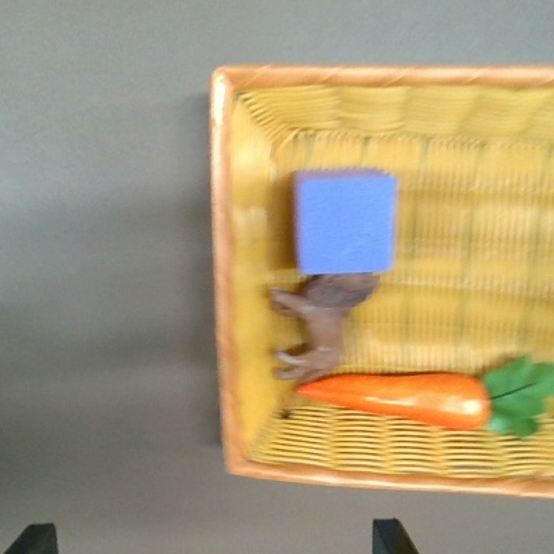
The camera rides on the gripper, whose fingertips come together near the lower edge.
Estimate the vertical offset, in the gripper's frame, from the end-effector axis to the basket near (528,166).
a) down by 15.4 cm
b) up by 15.4 cm
Answer:
b)
What's the camera depth reading for the basket?
a) 38.1 cm
b) 22.2 cm
c) 13.0 cm
Answer:
a)
Looking at the image, how far left or right of the fingertips is the basket?
a) right by 21.0 cm
b) left by 21.0 cm
Answer:
a)
